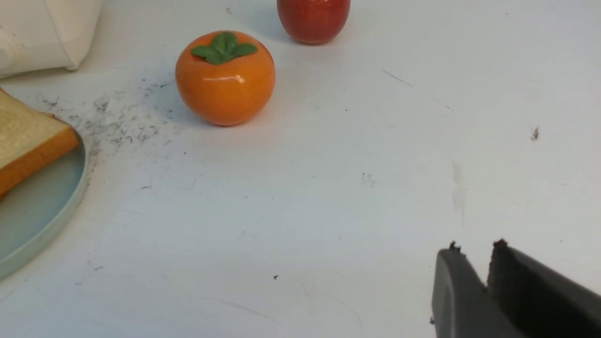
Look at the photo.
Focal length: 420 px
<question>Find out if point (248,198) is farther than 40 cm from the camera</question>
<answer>nope</answer>
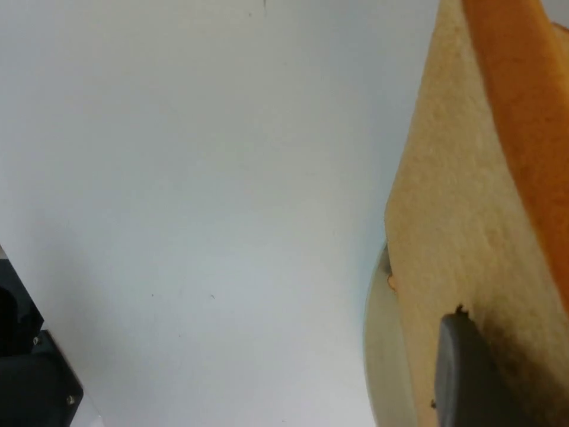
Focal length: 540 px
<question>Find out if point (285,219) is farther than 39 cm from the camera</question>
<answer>nope</answer>
